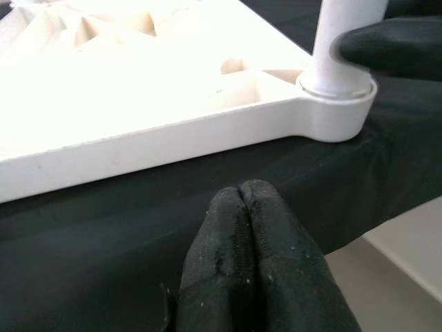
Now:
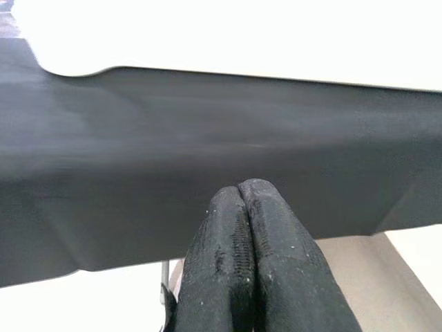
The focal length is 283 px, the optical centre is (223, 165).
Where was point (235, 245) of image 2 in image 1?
on the gripper
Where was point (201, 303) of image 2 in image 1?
on the gripper
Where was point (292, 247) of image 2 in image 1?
on the gripper
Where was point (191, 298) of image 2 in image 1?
on the gripper
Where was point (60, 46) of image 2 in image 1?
out of view
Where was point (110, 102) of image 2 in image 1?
out of view
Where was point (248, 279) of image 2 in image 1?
on the gripper
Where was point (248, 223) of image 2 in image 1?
on the gripper
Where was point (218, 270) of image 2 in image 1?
on the gripper
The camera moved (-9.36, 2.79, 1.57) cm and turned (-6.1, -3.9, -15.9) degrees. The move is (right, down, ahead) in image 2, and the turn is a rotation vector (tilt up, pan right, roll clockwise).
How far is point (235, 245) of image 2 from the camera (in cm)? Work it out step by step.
Match in image 1: it moves with the camera, so can't triangulate
Depth ≈ 6.3 cm
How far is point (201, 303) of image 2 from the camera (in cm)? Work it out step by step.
Match in image 1: it moves with the camera, so can't triangulate
Depth ≈ 5.5 cm
